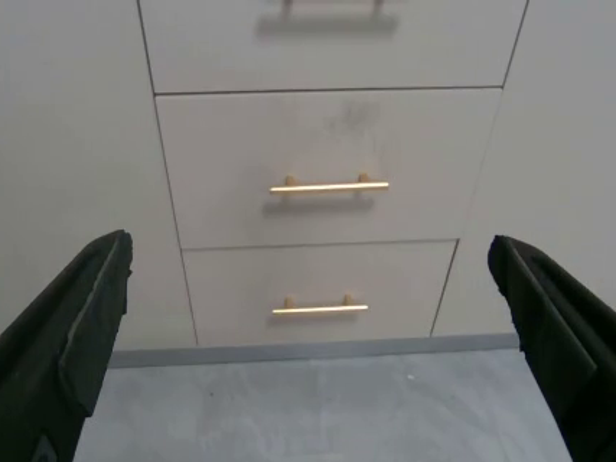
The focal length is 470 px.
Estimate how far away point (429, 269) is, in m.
0.811
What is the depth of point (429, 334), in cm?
93.9
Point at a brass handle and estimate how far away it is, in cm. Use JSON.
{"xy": [349, 308], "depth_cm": 84.0}
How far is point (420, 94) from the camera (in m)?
0.603
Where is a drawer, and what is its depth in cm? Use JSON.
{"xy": [228, 45], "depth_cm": 53.7}
